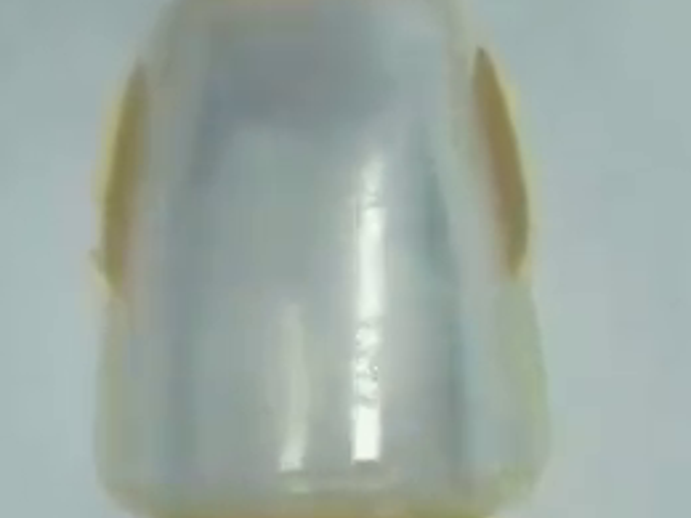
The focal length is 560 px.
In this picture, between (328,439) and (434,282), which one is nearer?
(328,439)

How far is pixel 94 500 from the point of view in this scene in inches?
7.12

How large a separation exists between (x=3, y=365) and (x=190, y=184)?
0.110 m

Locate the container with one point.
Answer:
[320,251]

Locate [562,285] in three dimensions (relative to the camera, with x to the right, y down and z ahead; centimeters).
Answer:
(9.6, 1.2, 23.6)

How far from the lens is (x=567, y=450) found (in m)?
0.205

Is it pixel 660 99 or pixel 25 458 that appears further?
pixel 660 99

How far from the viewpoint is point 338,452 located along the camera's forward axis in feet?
0.579

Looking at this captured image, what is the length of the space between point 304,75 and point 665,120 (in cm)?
21.2

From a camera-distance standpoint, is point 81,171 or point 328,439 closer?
point 328,439

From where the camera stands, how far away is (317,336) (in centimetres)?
19.4

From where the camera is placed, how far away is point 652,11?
0.337m

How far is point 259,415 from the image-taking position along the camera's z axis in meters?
0.180

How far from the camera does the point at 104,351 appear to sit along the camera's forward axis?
20.1 centimetres

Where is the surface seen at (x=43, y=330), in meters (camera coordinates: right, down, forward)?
(-0.124, 0.029, 0.206)

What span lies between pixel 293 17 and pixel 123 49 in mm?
94

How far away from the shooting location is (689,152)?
28.1cm
